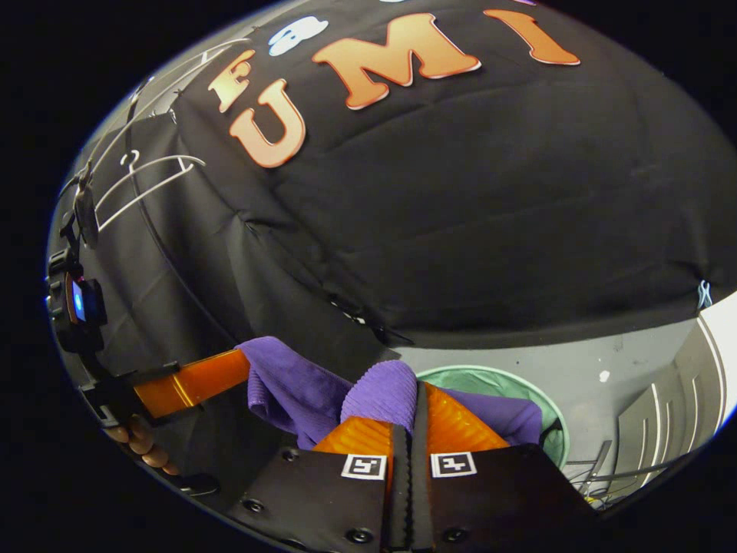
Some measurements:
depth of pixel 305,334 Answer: 98.8 cm
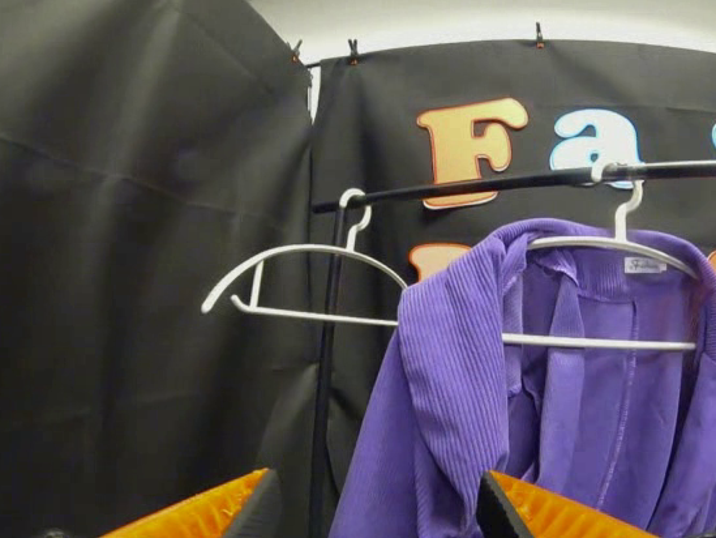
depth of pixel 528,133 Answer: 74.8 cm
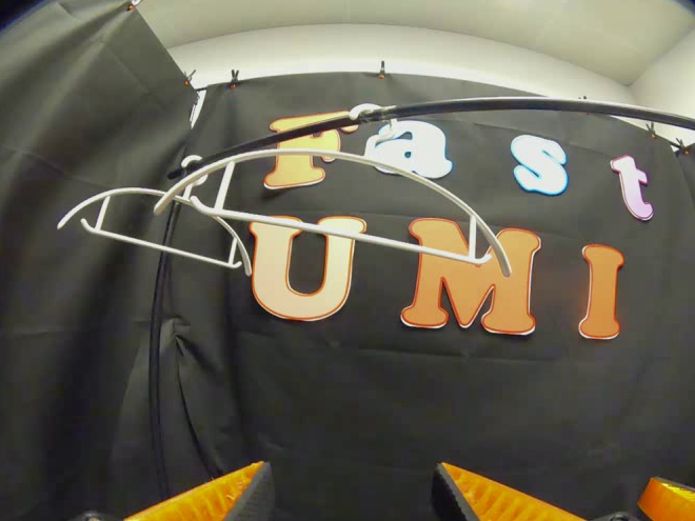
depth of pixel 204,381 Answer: 88.8 cm
